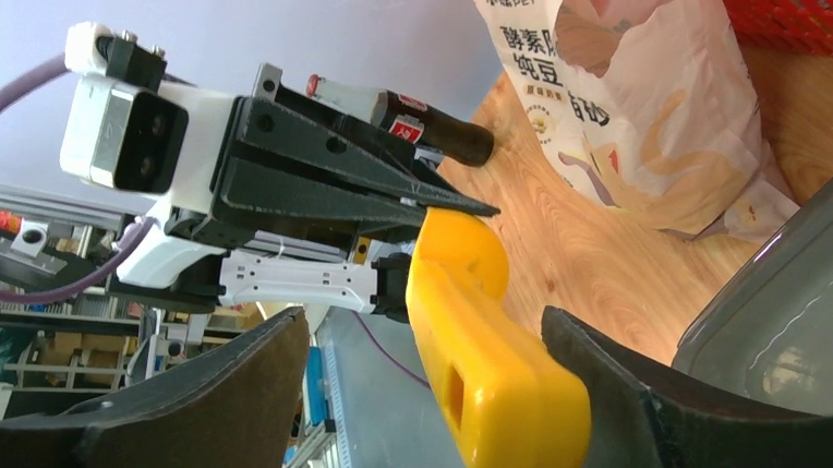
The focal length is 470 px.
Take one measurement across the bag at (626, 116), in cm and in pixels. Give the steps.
Real size ≈ 17.6 cm
Endpoints: (542, 148), (747, 73)
Size in pixels = √((747 - 542)² + (148 - 73)²) = 218 px
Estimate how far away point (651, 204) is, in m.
0.36
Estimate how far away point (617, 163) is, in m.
0.35
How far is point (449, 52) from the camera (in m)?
0.75
